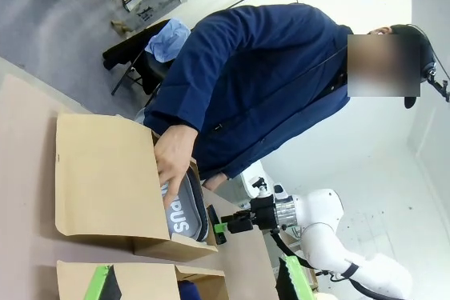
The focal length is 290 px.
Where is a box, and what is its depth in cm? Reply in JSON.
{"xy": [107, 183], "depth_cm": 43.8}
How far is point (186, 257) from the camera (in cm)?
62.0
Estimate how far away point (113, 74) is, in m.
2.229
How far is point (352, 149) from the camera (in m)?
3.183
